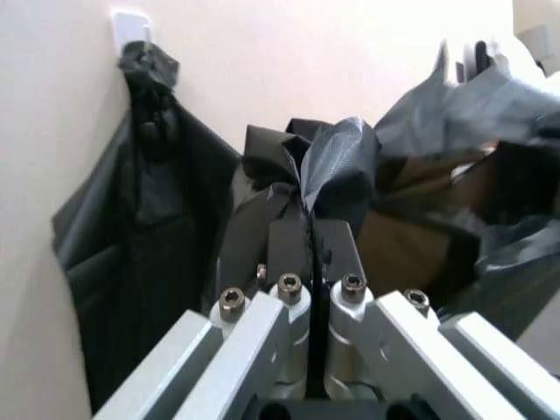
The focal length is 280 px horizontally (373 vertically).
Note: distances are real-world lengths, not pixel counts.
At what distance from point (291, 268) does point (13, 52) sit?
348mm

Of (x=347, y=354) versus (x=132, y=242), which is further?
(x=132, y=242)

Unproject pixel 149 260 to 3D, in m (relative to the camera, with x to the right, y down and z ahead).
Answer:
(-0.149, 0.042, 0.326)

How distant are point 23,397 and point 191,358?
12.72 inches

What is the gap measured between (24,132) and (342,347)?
34.8cm

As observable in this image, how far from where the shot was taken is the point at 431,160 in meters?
0.18

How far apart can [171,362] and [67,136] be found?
0.33 m

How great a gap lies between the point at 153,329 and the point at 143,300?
0.03m

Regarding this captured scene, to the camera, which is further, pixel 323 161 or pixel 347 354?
pixel 323 161

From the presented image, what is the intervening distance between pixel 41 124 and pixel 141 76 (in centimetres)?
10.8

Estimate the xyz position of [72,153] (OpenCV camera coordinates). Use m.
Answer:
(-0.228, -0.048, 0.309)

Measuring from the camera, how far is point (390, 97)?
903mm

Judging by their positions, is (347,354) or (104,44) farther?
(104,44)

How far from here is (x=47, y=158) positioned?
0.29 metres

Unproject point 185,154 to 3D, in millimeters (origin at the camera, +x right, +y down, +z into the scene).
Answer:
(-122, -56, 370)

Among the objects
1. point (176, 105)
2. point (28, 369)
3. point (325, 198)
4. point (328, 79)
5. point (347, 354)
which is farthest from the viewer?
point (328, 79)

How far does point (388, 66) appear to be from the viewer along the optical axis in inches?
35.31

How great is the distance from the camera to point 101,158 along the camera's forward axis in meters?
0.29

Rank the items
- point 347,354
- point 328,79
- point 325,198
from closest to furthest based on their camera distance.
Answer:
1. point 347,354
2. point 325,198
3. point 328,79

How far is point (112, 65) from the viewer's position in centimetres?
34.4

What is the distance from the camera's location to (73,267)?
24.9 centimetres

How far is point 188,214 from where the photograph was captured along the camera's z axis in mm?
374

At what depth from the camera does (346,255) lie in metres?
0.11
